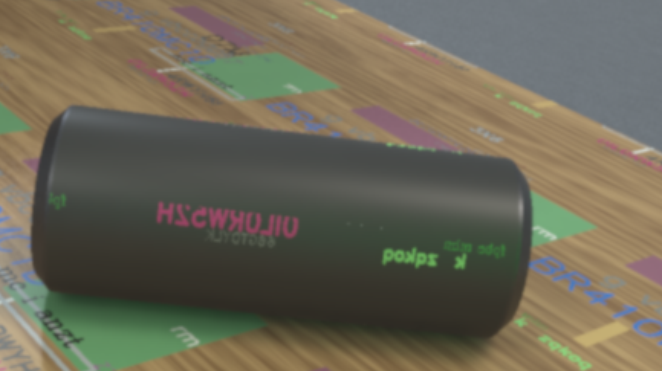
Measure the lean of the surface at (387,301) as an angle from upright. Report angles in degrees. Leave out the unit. 17
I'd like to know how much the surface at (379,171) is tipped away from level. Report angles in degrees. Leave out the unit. 23
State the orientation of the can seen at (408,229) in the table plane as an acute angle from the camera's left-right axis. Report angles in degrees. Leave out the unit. 1
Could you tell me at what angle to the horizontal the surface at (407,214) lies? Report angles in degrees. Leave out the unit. 50
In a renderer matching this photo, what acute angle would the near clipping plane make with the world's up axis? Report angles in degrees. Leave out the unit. 24
